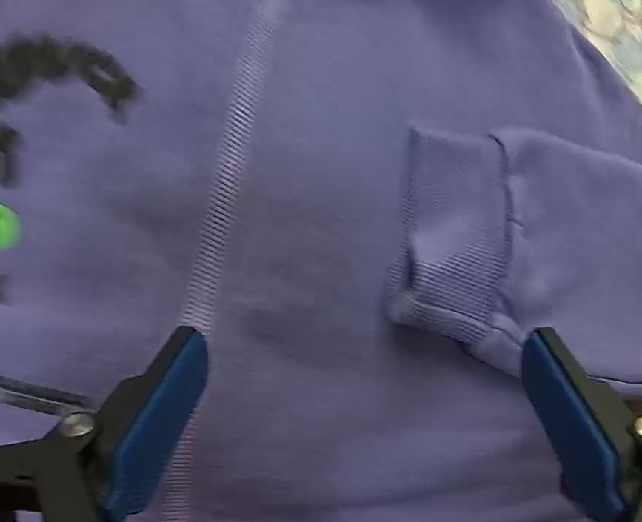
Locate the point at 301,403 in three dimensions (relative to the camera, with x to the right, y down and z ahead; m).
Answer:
(-0.007, 0.049, 0.152)

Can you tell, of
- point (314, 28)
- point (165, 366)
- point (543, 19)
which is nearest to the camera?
point (165, 366)

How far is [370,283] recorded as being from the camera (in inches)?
6.31

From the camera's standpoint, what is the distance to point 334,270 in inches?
6.22

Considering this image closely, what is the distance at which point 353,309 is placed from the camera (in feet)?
0.520

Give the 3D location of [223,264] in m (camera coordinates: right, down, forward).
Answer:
(-0.033, 0.002, 0.150)

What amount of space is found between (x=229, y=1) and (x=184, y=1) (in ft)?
0.059

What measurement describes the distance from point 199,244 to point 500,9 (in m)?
0.174

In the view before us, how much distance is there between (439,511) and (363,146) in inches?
5.79

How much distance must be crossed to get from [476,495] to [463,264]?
98mm

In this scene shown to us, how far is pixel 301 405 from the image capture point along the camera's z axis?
152 millimetres

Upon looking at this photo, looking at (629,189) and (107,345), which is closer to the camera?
(107,345)

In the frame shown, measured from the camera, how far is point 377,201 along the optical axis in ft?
0.532

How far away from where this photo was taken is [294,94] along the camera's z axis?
6.19 inches

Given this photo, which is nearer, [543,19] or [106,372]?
[106,372]

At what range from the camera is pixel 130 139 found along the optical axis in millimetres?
146

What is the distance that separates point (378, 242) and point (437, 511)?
111 millimetres

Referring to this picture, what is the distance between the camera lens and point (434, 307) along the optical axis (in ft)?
0.526

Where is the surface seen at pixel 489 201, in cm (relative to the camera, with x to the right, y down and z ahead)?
(6.7, -2.3, 17.1)

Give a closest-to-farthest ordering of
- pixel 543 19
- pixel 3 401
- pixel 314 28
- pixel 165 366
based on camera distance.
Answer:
1. pixel 165 366
2. pixel 3 401
3. pixel 314 28
4. pixel 543 19

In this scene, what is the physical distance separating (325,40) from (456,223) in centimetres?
8.7

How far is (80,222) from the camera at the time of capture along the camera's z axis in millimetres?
140

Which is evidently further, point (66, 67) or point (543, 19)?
point (543, 19)
